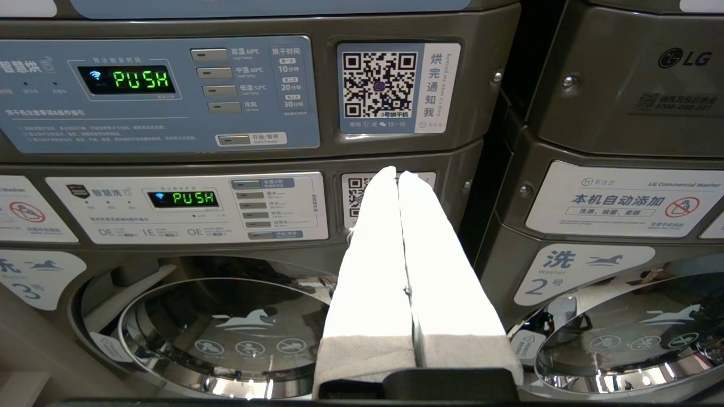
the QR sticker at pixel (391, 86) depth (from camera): 12.7 in
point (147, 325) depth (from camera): 24.9 in
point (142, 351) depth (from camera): 26.4 in
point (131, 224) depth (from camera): 16.5 in
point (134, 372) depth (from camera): 28.7 in
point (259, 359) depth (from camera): 27.9 in
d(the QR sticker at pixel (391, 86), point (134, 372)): 29.8 in
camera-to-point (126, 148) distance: 13.6 in
